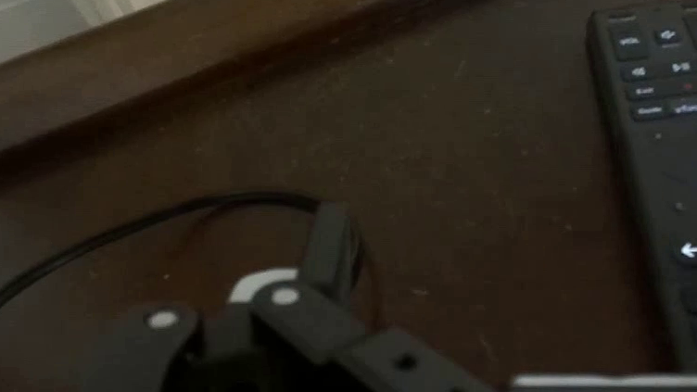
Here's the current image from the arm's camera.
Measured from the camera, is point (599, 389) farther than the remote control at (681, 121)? no
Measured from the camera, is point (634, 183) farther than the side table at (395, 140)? no
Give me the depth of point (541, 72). It's roughly 25 centimetres from the lens.
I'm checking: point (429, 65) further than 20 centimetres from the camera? yes
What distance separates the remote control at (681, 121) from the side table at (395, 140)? 10 centimetres
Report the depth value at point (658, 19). Maybe 21 centimetres.
